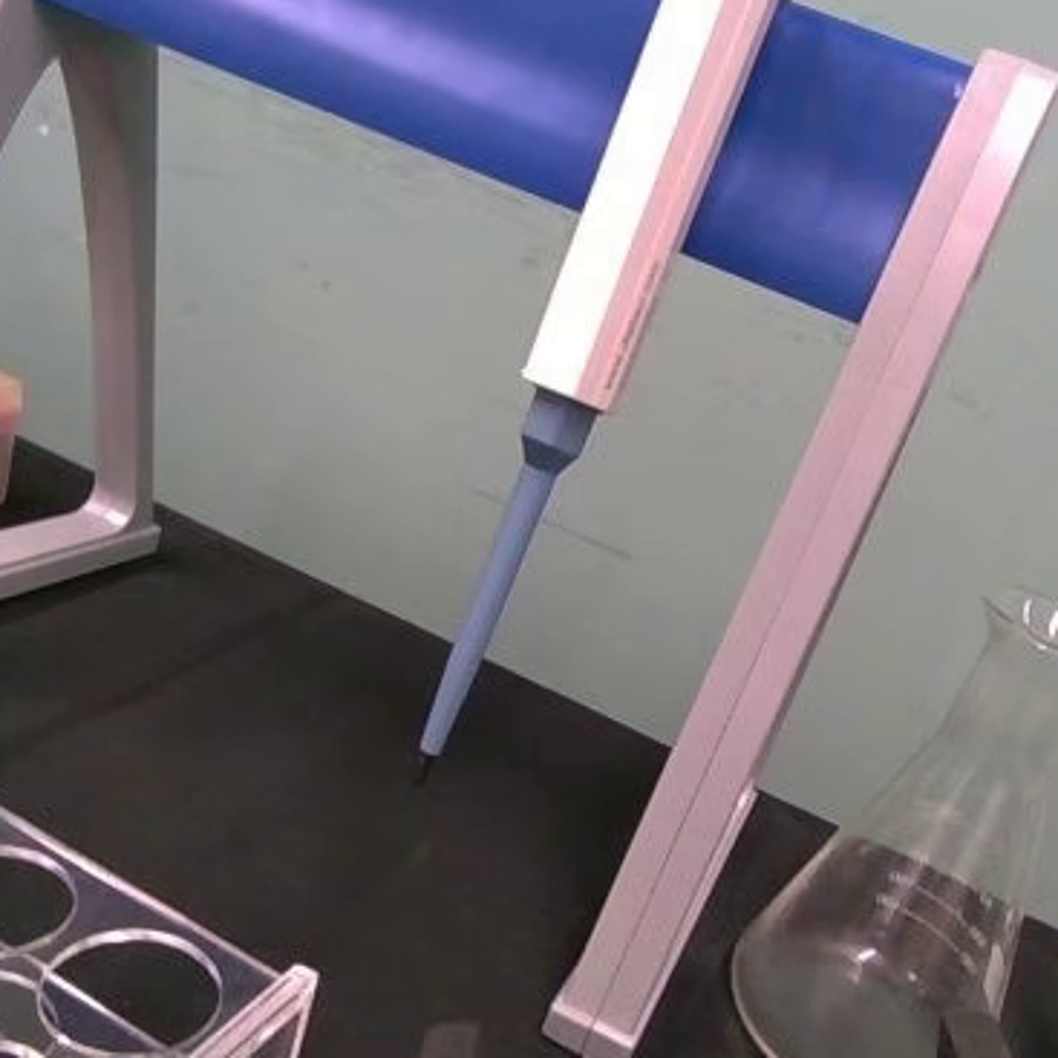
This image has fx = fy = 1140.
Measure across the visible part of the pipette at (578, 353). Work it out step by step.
Real size: about 2.5 cm
Edges: (537, 337), (628, 373)
Size in the image = sqrt((628 - 537)^2 + (373 - 337)^2) = 98 px
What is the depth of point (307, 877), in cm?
35.0
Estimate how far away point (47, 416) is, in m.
0.904
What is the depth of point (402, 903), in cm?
35.4
